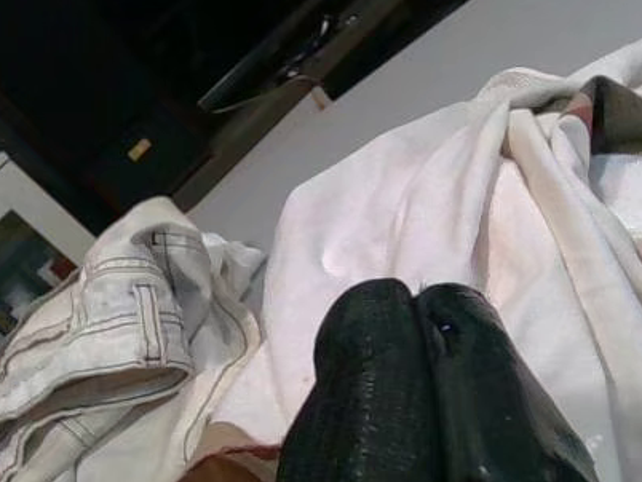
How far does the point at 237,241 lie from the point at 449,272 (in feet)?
1.523

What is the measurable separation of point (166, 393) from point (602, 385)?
0.303 m

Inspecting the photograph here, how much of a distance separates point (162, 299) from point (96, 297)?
4.1 centimetres

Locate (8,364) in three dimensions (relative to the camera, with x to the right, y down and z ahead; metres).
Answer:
(-0.220, 0.088, 0.461)

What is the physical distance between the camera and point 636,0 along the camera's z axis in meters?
0.499

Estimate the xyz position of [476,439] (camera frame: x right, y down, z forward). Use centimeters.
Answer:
(1.5, 2.0, 6.2)

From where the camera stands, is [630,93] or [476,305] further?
[630,93]

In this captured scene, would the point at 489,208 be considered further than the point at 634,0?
No

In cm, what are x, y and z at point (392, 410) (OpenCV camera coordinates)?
(0.7, 1.8, 6.6)

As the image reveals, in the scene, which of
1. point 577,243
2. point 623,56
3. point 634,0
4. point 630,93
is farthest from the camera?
point 634,0

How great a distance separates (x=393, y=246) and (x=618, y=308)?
0.099 m

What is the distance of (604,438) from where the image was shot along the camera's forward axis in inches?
6.48

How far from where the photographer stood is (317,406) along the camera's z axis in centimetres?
7.3

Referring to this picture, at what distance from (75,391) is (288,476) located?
1.221 feet

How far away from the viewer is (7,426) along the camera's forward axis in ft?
1.388

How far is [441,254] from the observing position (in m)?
0.235

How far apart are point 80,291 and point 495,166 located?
0.307 meters

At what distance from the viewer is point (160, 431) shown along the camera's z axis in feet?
1.341

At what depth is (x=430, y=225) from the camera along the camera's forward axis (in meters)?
0.252

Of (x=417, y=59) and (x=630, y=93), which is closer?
(x=630, y=93)

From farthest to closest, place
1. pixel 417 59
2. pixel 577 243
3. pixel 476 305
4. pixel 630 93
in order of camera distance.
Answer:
pixel 417 59 → pixel 630 93 → pixel 577 243 → pixel 476 305

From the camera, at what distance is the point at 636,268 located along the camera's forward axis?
19.9cm

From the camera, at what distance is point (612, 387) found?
0.181 meters
